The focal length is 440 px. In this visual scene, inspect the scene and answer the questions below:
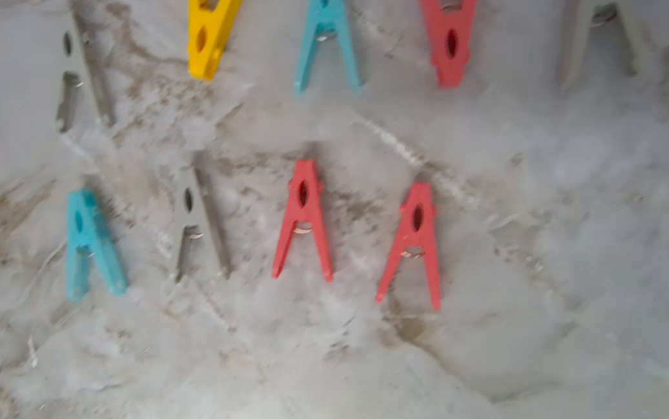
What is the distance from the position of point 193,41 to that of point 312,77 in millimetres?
59

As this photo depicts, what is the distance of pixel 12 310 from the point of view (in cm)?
23.4

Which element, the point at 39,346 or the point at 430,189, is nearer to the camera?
the point at 430,189

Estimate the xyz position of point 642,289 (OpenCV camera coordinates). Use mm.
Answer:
(137, 35, 208)

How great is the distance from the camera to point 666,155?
0.681ft

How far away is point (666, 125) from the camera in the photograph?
20.7cm

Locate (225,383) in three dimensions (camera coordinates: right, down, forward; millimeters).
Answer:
(-59, 88, 224)

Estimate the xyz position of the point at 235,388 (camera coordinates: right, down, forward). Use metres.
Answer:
(-0.054, 0.090, 0.223)

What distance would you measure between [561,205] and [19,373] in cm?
30.5

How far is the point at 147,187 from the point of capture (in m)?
0.226

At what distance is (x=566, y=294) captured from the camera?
0.210 metres

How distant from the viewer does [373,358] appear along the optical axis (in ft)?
0.713

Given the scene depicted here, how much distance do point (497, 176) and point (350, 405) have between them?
0.413 ft

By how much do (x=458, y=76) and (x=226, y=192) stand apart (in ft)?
0.391

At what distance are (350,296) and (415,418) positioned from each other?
66mm

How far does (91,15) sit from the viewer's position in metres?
0.228

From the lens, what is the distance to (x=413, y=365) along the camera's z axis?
0.216 meters

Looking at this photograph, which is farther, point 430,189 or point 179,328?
point 179,328

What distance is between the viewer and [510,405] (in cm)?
21.3

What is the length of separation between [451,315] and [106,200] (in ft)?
0.618
